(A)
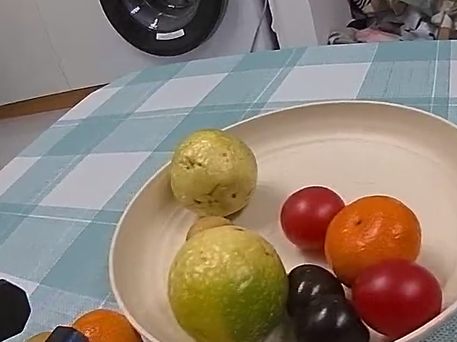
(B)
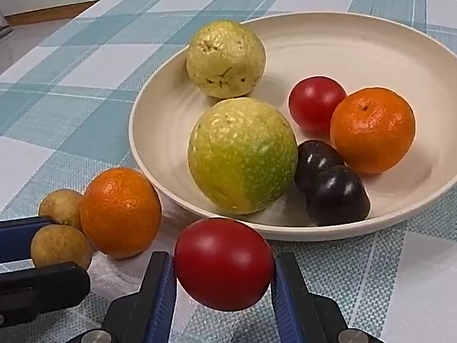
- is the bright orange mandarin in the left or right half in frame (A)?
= right
